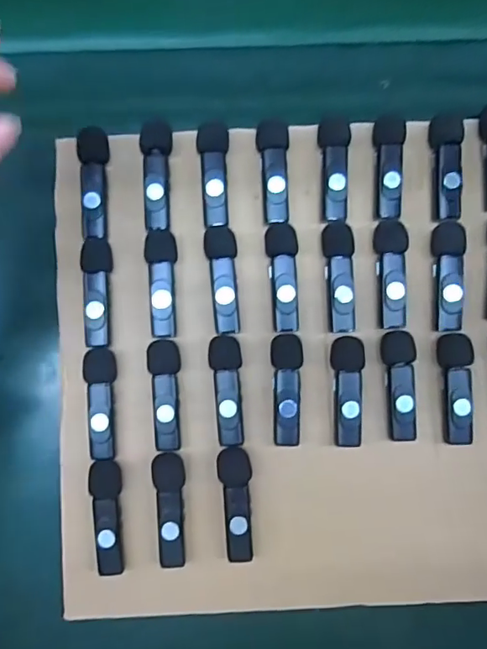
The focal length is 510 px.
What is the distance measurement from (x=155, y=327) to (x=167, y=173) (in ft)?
0.313

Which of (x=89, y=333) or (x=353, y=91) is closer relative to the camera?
(x=89, y=333)

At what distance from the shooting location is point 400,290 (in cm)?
31.1

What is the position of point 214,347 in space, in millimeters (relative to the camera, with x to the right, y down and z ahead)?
(-18, 14, 306)

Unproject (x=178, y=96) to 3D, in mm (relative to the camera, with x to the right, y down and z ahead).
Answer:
(-42, -144, 327)

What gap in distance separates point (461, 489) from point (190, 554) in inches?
6.67

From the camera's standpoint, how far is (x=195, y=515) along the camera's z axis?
0.303 m

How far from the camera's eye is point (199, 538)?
0.300 m

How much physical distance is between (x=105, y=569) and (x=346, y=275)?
22.4 centimetres

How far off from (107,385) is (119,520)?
3.16 inches

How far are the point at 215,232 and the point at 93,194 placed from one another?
77 mm

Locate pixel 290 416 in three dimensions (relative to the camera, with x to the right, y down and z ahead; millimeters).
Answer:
(27, 54, 301)

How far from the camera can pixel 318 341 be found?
1.057 ft

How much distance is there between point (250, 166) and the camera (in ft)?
1.051

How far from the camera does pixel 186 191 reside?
31.8 cm

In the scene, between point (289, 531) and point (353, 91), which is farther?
point (353, 91)

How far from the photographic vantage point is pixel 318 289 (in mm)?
322

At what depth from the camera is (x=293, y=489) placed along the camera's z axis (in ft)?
1.022

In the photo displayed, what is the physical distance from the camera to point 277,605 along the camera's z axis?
29.8cm

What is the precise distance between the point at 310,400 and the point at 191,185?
0.496ft
